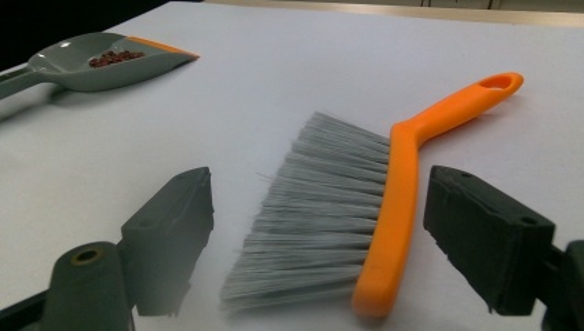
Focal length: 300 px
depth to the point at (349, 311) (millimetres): 130
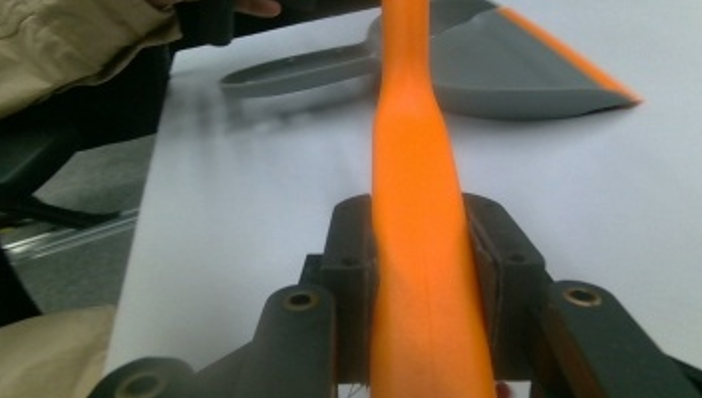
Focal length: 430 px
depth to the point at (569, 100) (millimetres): 251
